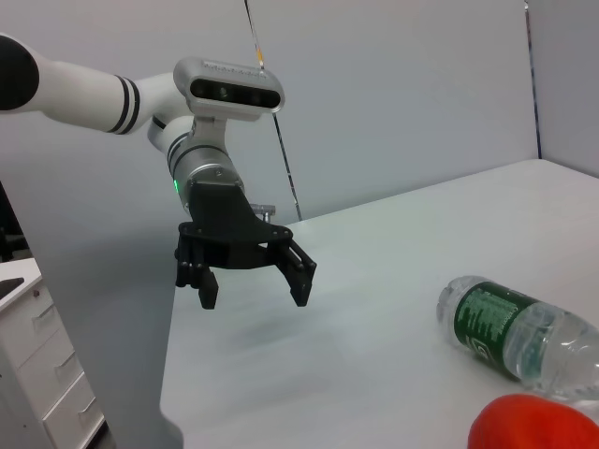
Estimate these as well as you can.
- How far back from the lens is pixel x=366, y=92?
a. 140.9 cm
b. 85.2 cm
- b
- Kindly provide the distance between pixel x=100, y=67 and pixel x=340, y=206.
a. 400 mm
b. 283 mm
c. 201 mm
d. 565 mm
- a
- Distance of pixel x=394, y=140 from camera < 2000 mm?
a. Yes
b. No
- a
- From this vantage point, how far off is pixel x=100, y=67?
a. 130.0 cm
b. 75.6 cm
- b
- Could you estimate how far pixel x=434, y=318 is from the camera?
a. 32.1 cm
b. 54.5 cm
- b
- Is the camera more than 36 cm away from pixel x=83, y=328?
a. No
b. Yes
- b
